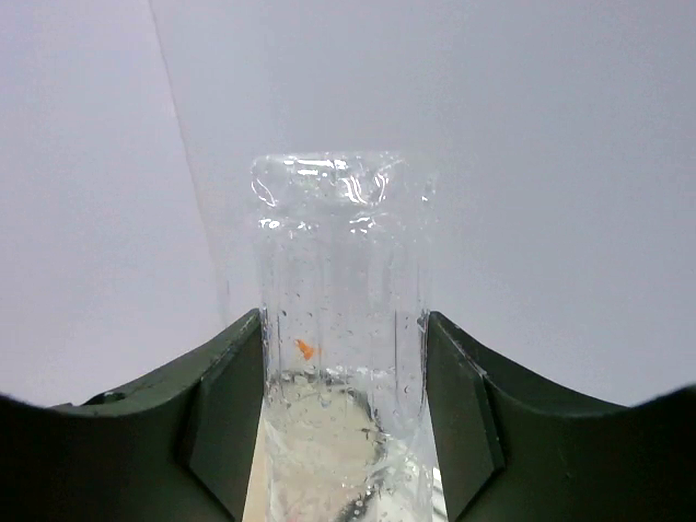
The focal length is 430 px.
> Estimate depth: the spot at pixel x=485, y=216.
approximately 419 mm
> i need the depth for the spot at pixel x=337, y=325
approximately 189 mm
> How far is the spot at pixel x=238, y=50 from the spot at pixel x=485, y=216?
approximately 383 mm
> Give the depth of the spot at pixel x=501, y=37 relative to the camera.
approximately 349 mm
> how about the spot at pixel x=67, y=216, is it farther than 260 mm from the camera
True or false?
true
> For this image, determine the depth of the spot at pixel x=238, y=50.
approximately 553 mm
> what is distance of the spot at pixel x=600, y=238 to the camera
approximately 358 mm
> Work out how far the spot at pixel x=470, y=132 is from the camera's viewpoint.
approximately 398 mm
